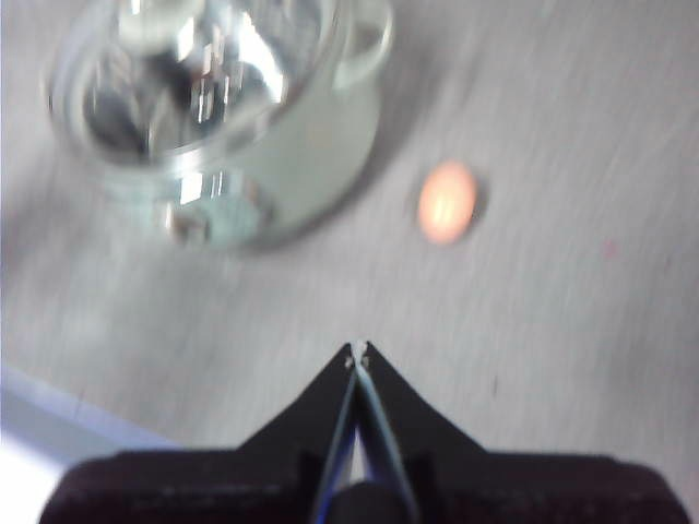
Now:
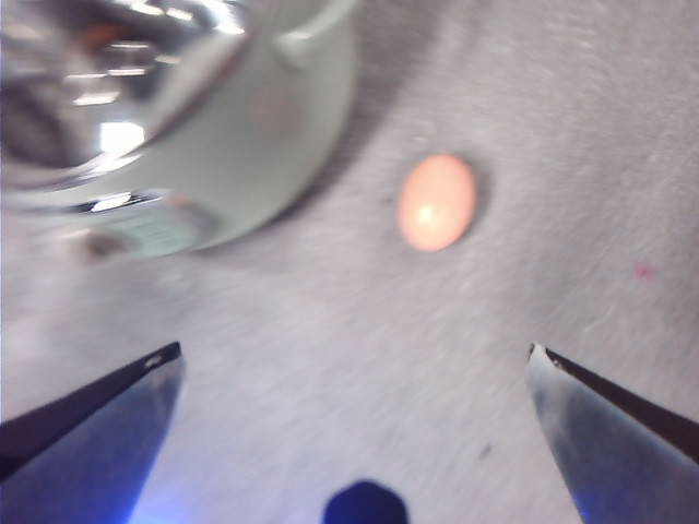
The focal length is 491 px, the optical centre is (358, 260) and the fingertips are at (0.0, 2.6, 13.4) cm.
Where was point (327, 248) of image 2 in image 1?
[360, 239]
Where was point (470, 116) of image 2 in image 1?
[469, 144]
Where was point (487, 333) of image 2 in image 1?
[491, 297]
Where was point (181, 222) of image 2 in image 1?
[253, 204]
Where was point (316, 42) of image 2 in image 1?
[352, 86]
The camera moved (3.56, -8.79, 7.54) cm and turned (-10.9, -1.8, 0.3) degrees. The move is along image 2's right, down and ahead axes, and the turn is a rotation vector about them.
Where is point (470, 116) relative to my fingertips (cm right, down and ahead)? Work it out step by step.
Match in image 1: (469, 144)
Lens distortion: small
Corrected for the turn = (469, 144) rotated by (10.9, 1.8, -0.3) degrees = (493, 37)
Shift in y = 37 − 116 = -79 px
Pixels from centre = 37 − 260 = -223 px
Depth = (focal length × move down − pixels from centre × move ahead) / shift = (491 × (-8.79) − (-223) × 7.54) / (-79) = (-4315.89 − (-1681.42)) / (-79) = -2634.47 / (-79) = 33.3 cm
Right of the camera = (x − centre x) × depth / focal length = (470 − 358) × 33.3 / 491 = 7.6 cm
Down from the camera = (y − centre y) × depth / focal length = (116 − 260) × 33.3 / 491 = -9.8 cm
Offset = (right, down, depth) − fingertips = (7.6, -9.8, 33.3) − (0.0, 2.6, 13.4) = (7.6, -12.4, 19.9) cm
Between the fingers? no
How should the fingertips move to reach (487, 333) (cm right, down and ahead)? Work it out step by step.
Match in image 1: (491, 297)
Lens distortion: small
Corrected for the turn = (491, 297) rotated by (10.9, 1.8, -0.3) degrees = (508, 202)
Shift in y = 202 − 333 = -131 px
Pixels from centre = 202 − 260 = -58 px
Depth = (focal length × move down − pixels from centre × move ahead) / shift = (491 × (-8.79) − (-58) × 7.54) / (-131) = (-4315.89 − (-437.32)) / (-131) = -3878.57 / (-131) = 29.6 cm
Right of the camera = (x − centre x) × depth / focal length = (487 − 358) × 29.6 / 491 = 7.8 cm
Down from the camera = (y − centre y) × depth / focal length = (333 − 260) × 29.6 / 491 = 4.4 cm
Offset = (right, down, depth) − fingertips = (7.8, 4.4, 29.6) − (0.0, 2.6, 13.4) = (7.8, 1.8, 16.2) cm
Between the fingers? no
